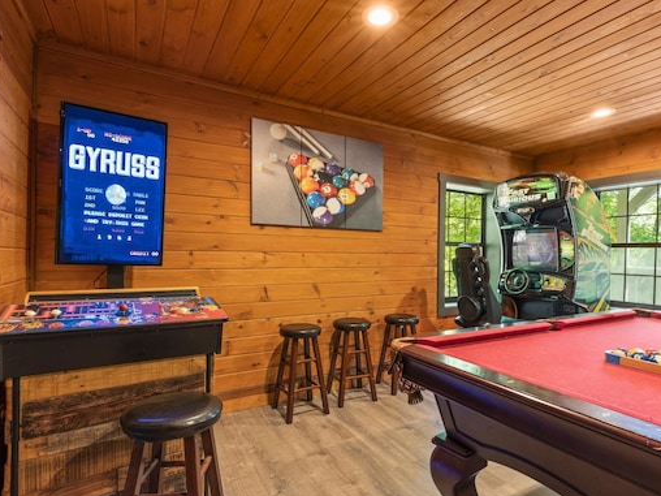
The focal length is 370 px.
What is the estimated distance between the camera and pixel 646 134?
11.9 ft

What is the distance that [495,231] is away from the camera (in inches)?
180

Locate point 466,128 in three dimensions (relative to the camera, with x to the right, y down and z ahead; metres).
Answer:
(1.44, -1.26, 3.85)

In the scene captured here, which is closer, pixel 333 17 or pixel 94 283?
pixel 333 17

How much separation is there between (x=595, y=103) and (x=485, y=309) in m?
2.02

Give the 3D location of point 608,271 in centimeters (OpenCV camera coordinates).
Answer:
(275, 23, 345)

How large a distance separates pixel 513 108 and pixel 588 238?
141 centimetres

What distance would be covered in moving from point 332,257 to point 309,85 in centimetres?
146

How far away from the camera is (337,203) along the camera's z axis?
348 centimetres

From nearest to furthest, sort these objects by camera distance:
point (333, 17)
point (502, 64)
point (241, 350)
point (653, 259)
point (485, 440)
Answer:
point (485, 440)
point (333, 17)
point (502, 64)
point (241, 350)
point (653, 259)

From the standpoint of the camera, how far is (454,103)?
3.23 m

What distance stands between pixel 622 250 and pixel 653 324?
91.8 inches

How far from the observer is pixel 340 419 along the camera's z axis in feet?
9.26

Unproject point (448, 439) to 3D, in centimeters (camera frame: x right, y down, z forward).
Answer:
(47, 76, 143)

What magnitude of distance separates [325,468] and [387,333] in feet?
5.16

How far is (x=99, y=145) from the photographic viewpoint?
2240 millimetres

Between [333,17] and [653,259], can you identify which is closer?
[333,17]

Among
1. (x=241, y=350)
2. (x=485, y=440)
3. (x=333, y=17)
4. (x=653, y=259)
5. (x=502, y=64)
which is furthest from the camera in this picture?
(x=653, y=259)

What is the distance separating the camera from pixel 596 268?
3.35m

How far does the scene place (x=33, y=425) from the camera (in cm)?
162

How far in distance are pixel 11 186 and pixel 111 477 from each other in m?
1.55

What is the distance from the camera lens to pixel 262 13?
2124 millimetres

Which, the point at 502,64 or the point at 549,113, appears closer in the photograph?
the point at 502,64
